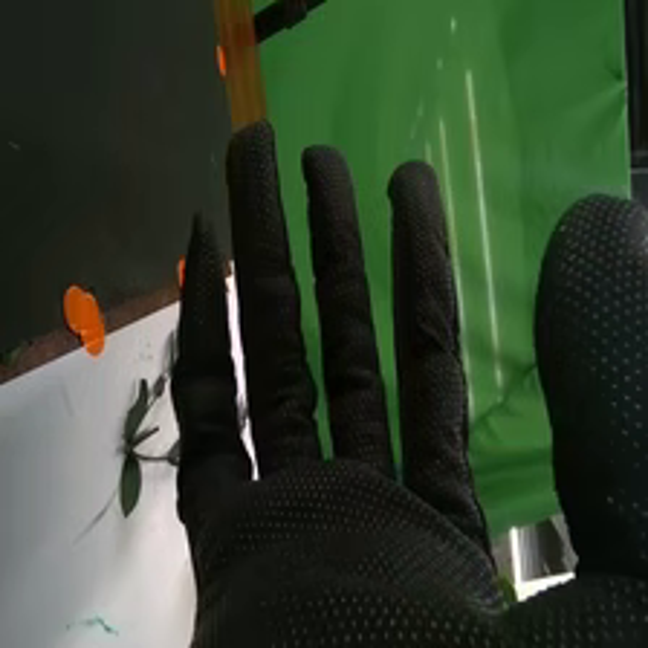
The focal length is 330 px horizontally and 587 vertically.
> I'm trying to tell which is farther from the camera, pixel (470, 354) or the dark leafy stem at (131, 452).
pixel (470, 354)
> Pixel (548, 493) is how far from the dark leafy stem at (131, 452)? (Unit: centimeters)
146.7 cm
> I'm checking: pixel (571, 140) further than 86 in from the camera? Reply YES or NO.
NO
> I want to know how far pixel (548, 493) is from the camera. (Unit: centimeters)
124.0 cm
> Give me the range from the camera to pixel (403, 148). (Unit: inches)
48.0 in
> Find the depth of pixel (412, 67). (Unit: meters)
1.173 m
